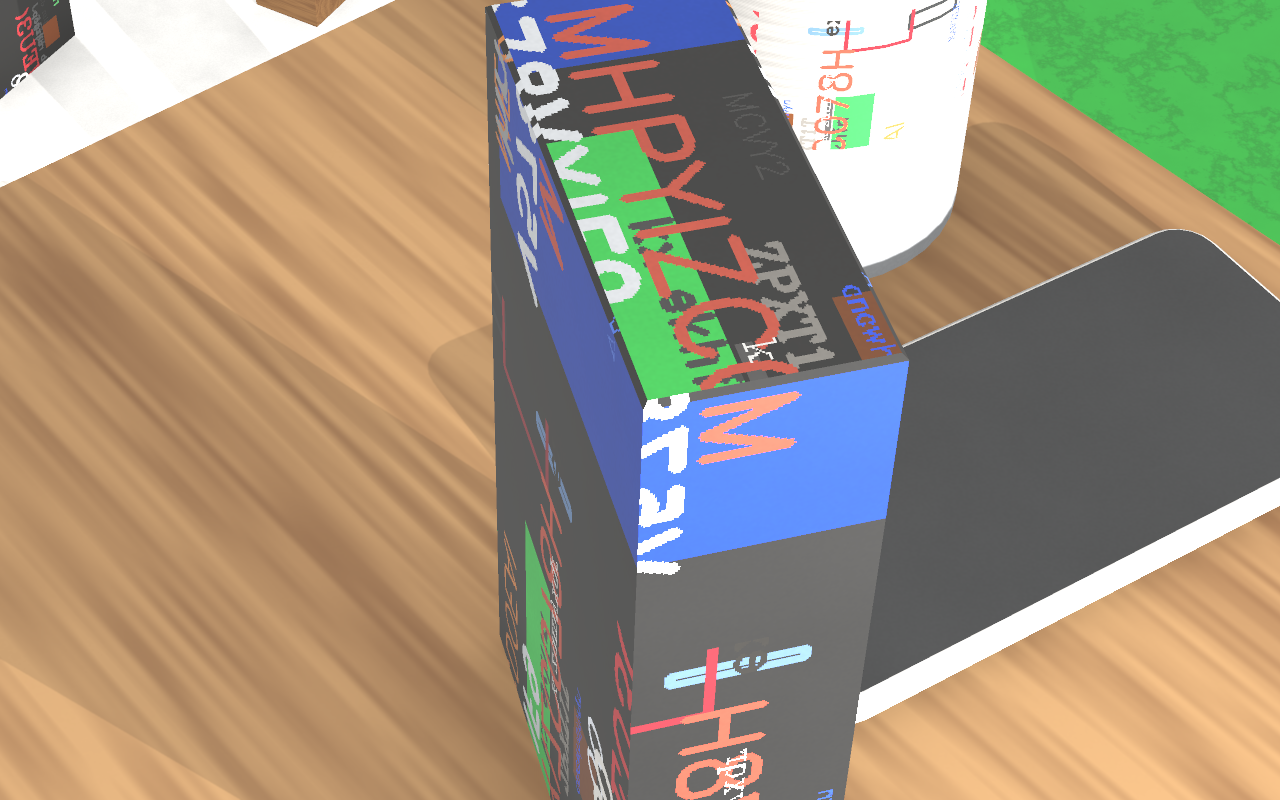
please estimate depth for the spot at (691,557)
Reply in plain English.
The depth of the spot at (691,557) is 33.8 cm.
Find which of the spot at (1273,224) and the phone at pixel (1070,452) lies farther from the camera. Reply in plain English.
Seen from the camera, of the spot at (1273,224) and the phone at pixel (1070,452) the further one is the spot at (1273,224).
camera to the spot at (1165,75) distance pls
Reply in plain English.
The distance from the camera to the spot at (1165,75) is 242.5 cm.
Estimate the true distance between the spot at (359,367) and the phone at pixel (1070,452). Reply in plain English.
The actual distance between the spot at (359,367) and the phone at pixel (1070,452) is close to 15.1 cm.
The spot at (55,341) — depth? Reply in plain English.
The estimated depth of the spot at (55,341) from the camera is 53.3 cm.
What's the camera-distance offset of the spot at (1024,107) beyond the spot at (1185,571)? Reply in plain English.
The spot at (1024,107) sits deeper in the scene than the spot at (1185,571), by 10.0 cm.
